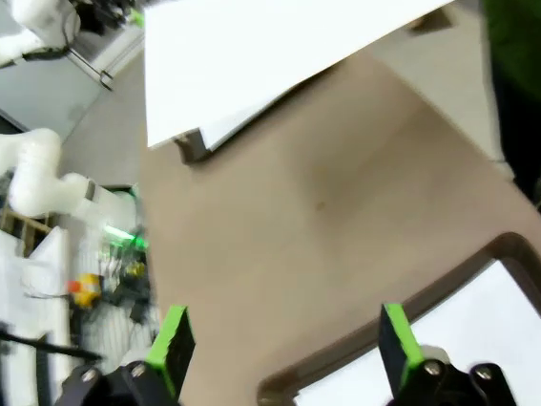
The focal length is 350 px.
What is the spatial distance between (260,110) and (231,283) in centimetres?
34.8

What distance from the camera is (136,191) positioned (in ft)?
3.490

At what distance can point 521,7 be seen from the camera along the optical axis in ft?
1.069

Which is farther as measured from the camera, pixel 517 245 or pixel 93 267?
pixel 93 267

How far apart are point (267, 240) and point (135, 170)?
250.8cm

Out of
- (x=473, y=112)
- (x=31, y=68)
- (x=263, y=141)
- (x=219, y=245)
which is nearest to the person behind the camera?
(x=219, y=245)

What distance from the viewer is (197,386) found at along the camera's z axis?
48.4cm

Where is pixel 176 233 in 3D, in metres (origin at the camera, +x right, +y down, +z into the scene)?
(-0.186, 0.060, 0.661)

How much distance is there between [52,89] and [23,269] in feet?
12.827

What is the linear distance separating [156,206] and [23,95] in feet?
14.963

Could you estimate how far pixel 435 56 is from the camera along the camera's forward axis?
1.579m

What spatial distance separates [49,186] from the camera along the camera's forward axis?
0.749 meters

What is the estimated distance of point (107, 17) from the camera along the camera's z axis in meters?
0.465

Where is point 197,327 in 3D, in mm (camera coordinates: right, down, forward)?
(-121, 204, 535)

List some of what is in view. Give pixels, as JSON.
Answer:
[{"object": "held sheet", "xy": [263, 34]}]

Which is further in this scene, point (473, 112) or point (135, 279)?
point (473, 112)

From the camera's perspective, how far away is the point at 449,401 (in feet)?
0.257

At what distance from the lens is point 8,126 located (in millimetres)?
3677
